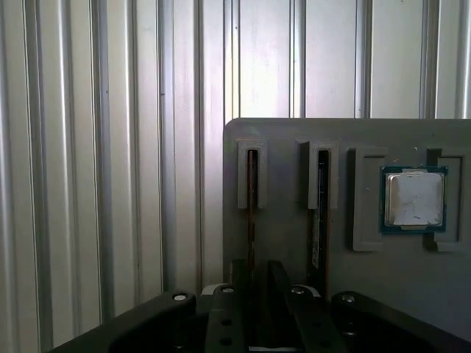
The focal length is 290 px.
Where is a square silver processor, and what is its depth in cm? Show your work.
Position in the image: (414, 191)
Endpoints: (385, 198), (443, 200)
Apparent size = sqrt((443 - 385)**2 + (200 - 198)**2) = 58 px
Actual size ~ 3.2 cm
Distance from the camera = focal length * actual size / apparent size = 290 * 3.2 / 58 = 16.0 cm
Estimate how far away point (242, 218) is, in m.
0.169
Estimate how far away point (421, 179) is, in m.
0.155
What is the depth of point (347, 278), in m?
0.171
